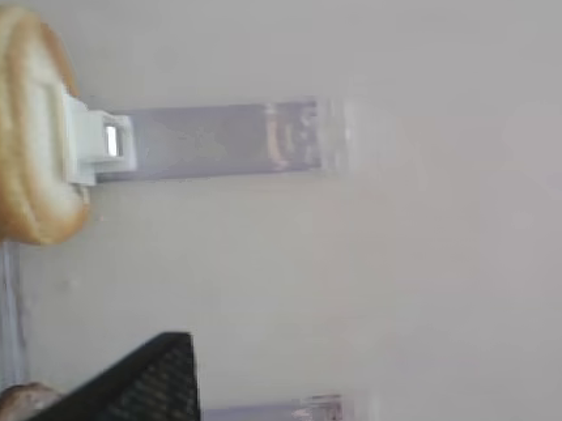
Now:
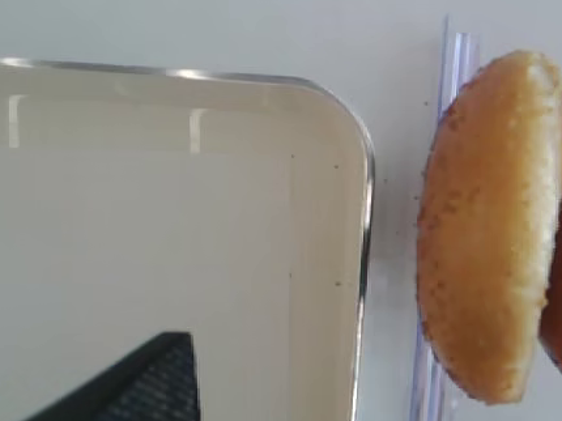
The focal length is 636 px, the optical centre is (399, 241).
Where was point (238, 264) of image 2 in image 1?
out of view
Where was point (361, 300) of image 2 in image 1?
out of view
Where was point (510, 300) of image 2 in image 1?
out of view
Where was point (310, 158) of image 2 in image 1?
out of view
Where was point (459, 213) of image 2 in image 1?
out of view
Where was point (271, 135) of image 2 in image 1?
out of view
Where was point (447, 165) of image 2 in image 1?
out of view
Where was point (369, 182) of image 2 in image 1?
out of view
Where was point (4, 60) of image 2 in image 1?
out of view
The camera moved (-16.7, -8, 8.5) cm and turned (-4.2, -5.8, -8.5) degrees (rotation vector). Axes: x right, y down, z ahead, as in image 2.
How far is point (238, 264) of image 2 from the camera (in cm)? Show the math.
In image 1: out of view, so can't triangulate
Depth by eye ≈ 23.7 cm
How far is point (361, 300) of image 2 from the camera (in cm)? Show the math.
In image 1: out of view, so can't triangulate
Depth by eye ≈ 23.6 cm
